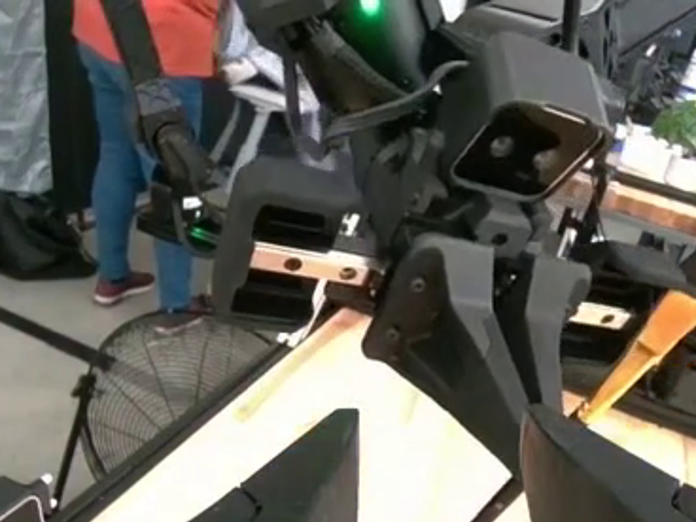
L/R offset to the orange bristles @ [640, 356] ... Right: 0.094 meters.
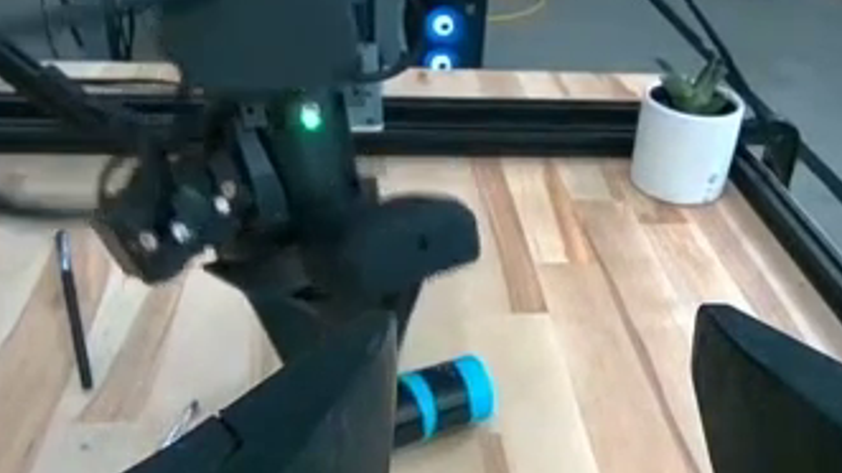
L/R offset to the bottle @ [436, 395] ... Left: 0.033 meters.
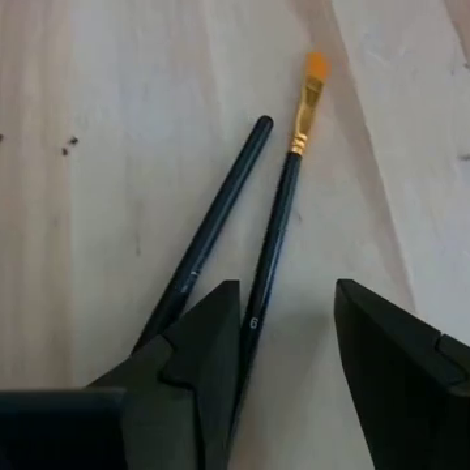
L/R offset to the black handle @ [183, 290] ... Left: 0.029 meters.
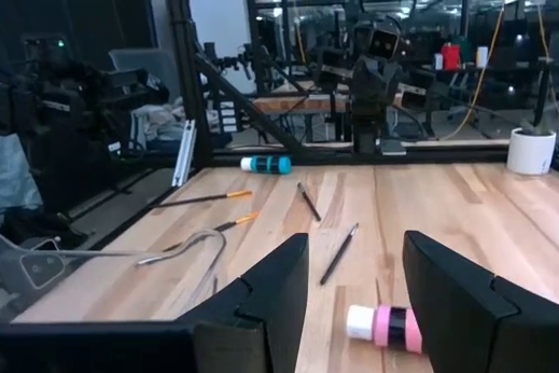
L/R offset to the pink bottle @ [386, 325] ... Right: 0.035 meters.
